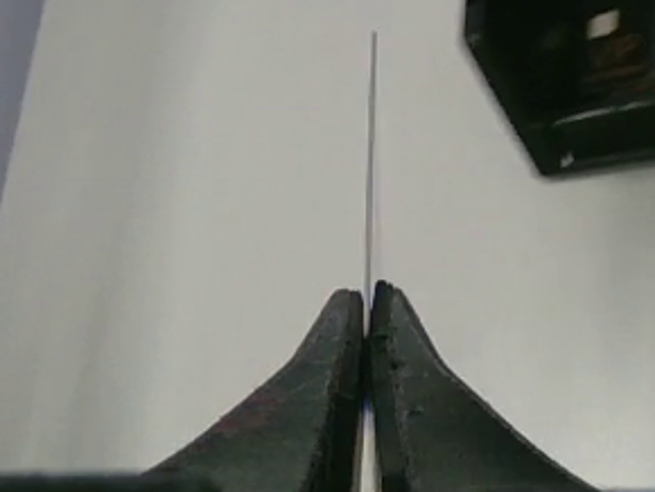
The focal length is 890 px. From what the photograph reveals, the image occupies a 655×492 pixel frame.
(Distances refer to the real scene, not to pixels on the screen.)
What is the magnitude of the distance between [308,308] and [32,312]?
0.361 m

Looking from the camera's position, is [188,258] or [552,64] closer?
[552,64]

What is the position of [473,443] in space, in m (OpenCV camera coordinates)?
(0.014, 0.019, 0.085)

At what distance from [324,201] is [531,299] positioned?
0.497 ft

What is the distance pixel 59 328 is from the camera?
0.700 m

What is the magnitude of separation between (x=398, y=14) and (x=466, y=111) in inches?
3.20

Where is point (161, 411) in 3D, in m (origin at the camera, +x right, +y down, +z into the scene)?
(-0.102, 0.102, 0.565)

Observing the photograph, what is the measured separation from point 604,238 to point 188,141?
1.108 feet

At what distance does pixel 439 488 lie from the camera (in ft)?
0.232

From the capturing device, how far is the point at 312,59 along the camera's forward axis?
0.507 m

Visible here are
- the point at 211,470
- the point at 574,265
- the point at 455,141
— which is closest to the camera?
the point at 211,470

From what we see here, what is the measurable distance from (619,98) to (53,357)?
1.733 feet

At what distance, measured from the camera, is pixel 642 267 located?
323mm

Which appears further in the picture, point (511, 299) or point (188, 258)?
point (188, 258)

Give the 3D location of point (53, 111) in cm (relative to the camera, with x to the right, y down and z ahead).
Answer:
(-24.2, -12.0, 79.8)

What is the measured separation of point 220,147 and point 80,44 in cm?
28.4

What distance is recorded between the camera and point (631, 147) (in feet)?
1.006

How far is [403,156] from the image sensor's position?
435mm

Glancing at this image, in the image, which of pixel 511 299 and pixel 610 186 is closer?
pixel 610 186

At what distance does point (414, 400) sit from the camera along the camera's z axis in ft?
0.313

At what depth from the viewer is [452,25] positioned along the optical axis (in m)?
0.424

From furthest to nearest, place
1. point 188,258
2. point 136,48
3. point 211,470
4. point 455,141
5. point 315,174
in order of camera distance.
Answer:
point 136,48, point 188,258, point 315,174, point 455,141, point 211,470

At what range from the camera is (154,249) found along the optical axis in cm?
61.0
